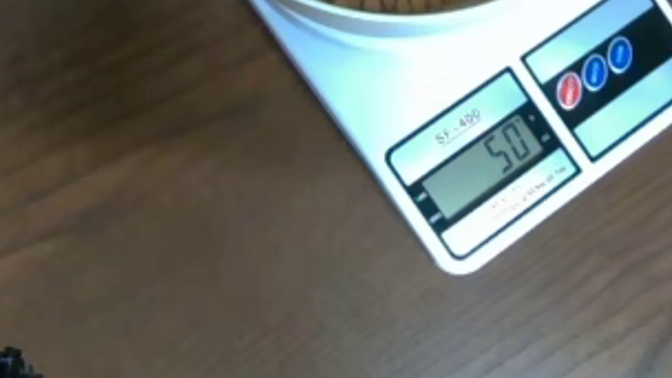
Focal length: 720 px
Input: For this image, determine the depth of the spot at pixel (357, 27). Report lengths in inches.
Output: 9.4
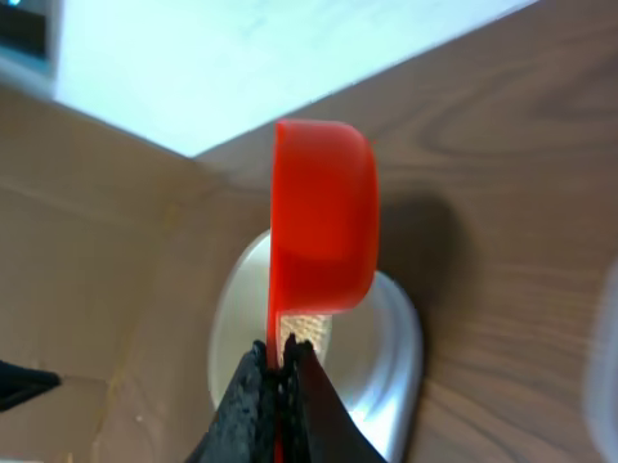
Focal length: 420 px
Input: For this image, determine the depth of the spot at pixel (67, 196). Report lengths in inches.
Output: 36.3
